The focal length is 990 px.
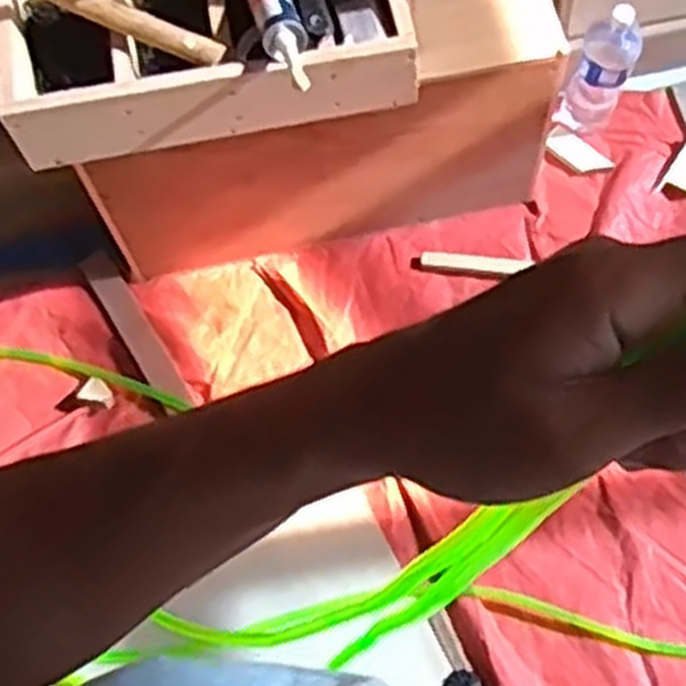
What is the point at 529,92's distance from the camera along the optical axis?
1.238 m

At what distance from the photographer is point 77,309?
4.886 ft

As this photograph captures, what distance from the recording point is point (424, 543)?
4.596 feet

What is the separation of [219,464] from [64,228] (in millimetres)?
1209

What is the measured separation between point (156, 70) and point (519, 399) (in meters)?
0.930

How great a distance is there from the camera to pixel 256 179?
50.60 inches

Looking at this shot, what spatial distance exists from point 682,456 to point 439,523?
1.154 metres

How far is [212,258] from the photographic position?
58.05 inches

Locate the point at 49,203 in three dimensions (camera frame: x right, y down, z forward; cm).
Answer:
(-40.9, -20.2, 144.5)

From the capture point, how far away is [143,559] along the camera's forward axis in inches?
13.31

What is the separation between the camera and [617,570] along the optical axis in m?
1.335

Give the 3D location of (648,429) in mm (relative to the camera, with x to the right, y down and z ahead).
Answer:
(78, 22, 249)

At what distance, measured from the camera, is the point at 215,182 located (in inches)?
50.31

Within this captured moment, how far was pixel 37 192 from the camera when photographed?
1.442m

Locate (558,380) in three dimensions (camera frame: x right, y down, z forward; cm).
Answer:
(5.6, 0.9, 25.2)
